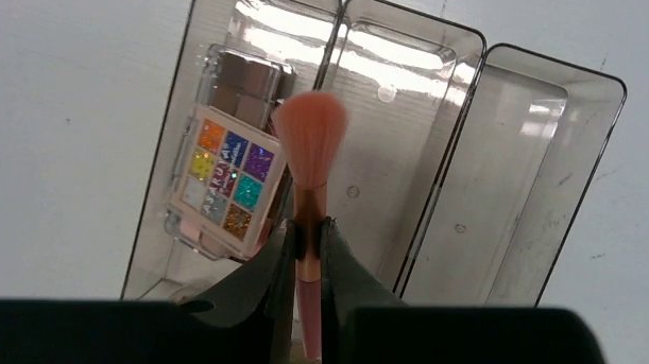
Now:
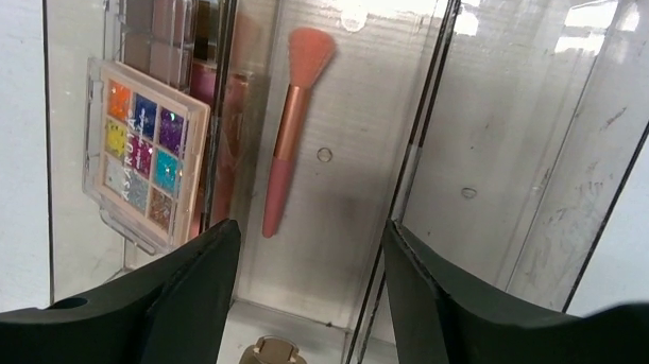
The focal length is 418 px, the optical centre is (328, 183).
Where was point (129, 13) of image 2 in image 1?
[222, 72]
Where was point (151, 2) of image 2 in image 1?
[245, 66]
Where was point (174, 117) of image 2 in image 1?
[263, 151]
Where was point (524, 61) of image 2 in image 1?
[504, 135]
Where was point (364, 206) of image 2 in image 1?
[380, 234]
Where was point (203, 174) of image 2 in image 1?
[278, 196]
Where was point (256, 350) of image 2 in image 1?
hidden
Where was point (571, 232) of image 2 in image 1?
[537, 257]
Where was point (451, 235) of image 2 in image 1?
[445, 261]
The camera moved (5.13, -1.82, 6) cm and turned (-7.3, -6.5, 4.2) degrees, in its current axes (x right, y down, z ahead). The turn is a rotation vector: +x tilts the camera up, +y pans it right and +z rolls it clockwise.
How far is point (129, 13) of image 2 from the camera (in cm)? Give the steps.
Same point in image 1: (222, 72)
Lens distortion: small
Corrected for the turn = (222, 72) rotated by (7.3, 6.5, -4.2) degrees = (258, 23)
Shift in x = 258 - 129 = 129 px
Pixels from centre = 258 - 328 = -70 px
Depth = (focal length * move right - pixels from centre * move ahead) / shift = (418 * 5.13 - (-70) * 6) / 129 = (2144.34 - (-420)) / 129 = 2564.34 / 129 = 19.9 cm
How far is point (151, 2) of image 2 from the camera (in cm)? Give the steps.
Same point in image 1: (245, 66)
Lens distortion: small
Corrected for the turn = (245, 66) rotated by (7.3, 6.5, -4.2) degrees = (280, 14)
Shift in x = 280 - 151 = 129 px
Pixels from centre = 280 - 328 = -48 px
Depth = (focal length * move right - pixels from centre * move ahead) / shift = (418 * 5.13 - (-48) * 6) / 129 = (2144.34 - (-288)) / 129 = 2432.34 / 129 = 18.9 cm
